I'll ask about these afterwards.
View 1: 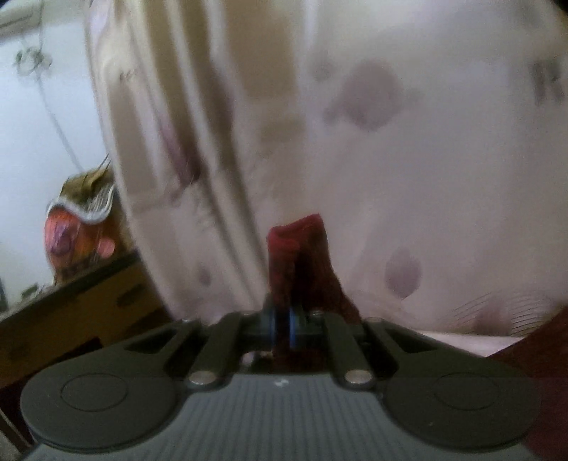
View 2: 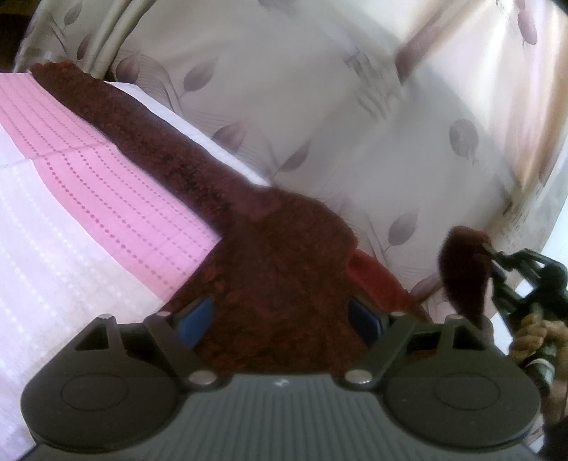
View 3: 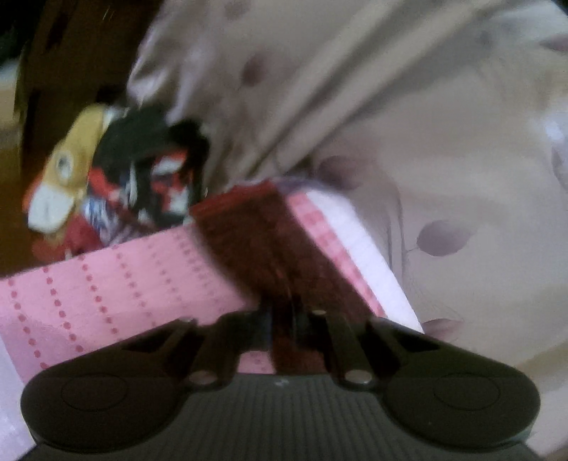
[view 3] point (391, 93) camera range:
241 mm
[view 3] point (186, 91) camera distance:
414 mm
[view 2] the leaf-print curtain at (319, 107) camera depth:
427 mm
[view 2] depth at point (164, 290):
161 mm
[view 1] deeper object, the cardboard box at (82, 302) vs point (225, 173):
The cardboard box at (82, 302)
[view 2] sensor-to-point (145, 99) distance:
401 mm
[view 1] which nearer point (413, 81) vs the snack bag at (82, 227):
Point (413, 81)
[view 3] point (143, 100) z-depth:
415 mm
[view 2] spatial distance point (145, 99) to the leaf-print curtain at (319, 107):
325 mm
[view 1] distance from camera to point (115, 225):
659 mm
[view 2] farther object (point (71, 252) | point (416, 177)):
Point (416, 177)
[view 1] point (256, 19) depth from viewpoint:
264 mm
